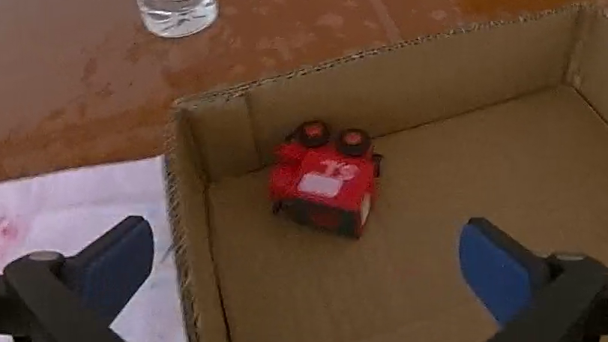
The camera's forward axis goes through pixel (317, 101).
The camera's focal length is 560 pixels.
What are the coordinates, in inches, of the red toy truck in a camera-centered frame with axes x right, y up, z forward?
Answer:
(0.3, -1.7, 10.2)
